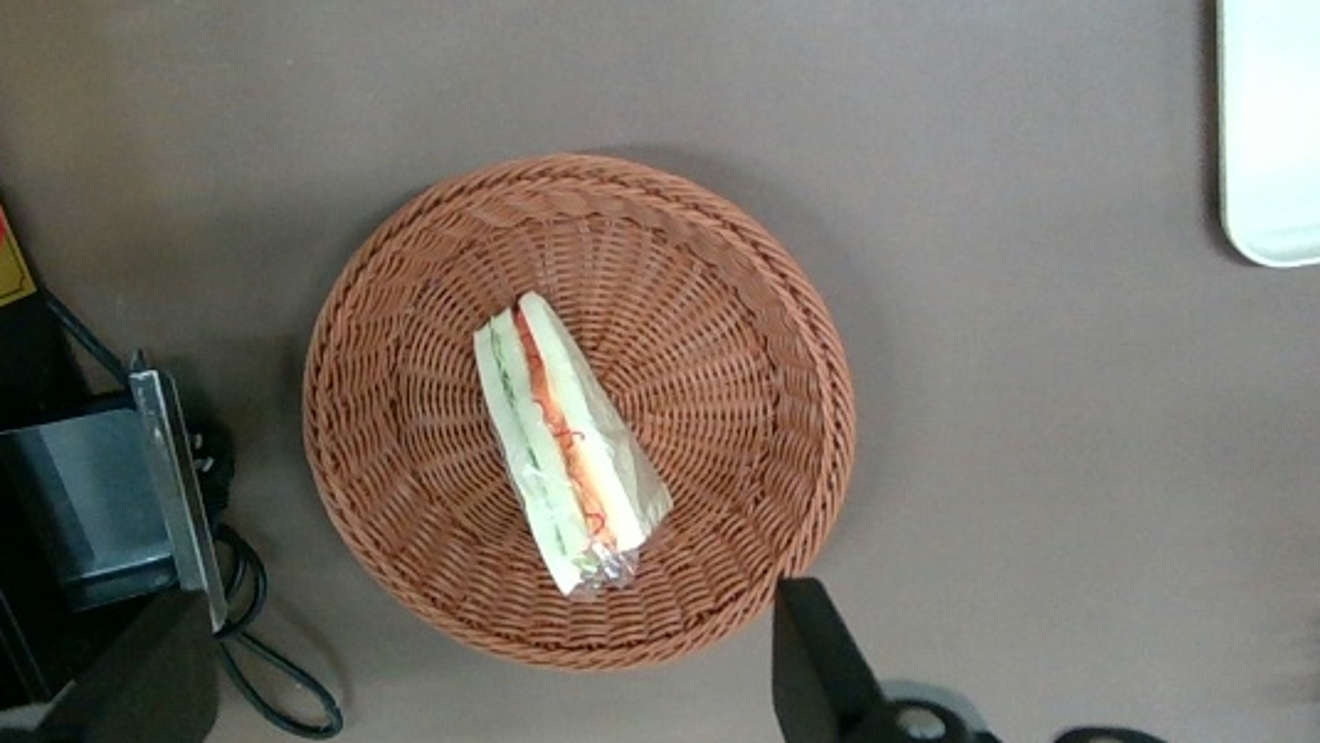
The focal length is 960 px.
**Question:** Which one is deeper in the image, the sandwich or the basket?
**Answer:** the basket

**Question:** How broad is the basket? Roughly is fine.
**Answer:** 29 cm

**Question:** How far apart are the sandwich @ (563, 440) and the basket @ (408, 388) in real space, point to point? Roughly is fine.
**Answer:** 13 cm

